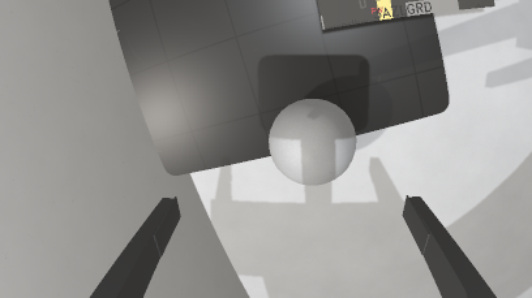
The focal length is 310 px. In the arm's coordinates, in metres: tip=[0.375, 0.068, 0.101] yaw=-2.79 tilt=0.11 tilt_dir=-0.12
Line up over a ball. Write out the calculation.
Ball: at (312, 142)
Where the gripper would land: (300, 155)
Offset right in the picture ≈ 0.007 m
Offset up in the picture ≈ 0.007 m
Picture right, in the arm's axes = (cos(yaw), sin(yaw)) = (cos(-2.79), sin(-2.79)) = (-0.939, -0.344)
Picture up, in the arm's axes = (-sin(yaw), cos(yaw)) = (0.344, -0.939)
Move = offset right × picture right + offset up × picture up = 0.007 × (-0.939, -0.344) + 0.007 × (0.344, -0.939) = (-0.004, -0.009) m
New position = tip + move = (0.375, 0.068) + (-0.004, -0.009) = (0.371, 0.059) m
Length of the move = √((-0.004)² + (-0.009)²) = 0.010 m
Already lined up (within 0.02 m)? 0.010 < 0.02, so yes
